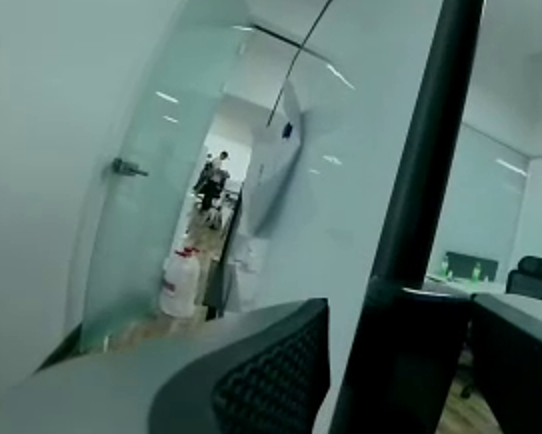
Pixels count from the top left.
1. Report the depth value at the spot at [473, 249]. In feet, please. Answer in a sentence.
The camera sees the spot at [473, 249] at a depth of 8.1 feet.
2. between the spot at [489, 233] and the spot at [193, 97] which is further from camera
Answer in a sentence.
For the spot at [489, 233] versus the spot at [193, 97], the deeper object is the spot at [489, 233].
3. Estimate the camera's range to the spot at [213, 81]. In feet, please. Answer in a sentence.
The spot at [213, 81] sits 6.9 feet from the camera.
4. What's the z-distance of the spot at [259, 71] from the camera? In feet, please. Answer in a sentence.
From where the picture was taken, the spot at [259, 71] is about 7.8 feet away.
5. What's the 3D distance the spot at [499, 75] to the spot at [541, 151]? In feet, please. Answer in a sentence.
A straight line from the spot at [499, 75] to the spot at [541, 151] would be 3.2 feet long.
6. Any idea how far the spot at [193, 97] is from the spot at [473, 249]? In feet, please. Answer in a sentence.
Between the spot at [193, 97] and the spot at [473, 249], the distance is 8.9 feet.
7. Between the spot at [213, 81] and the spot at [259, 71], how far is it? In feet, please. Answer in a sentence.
The estimated distance from the spot at [213, 81] to the spot at [259, 71] is 1.5 feet.
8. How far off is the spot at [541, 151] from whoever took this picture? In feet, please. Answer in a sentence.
The depth of the spot at [541, 151] is 7.2 feet.
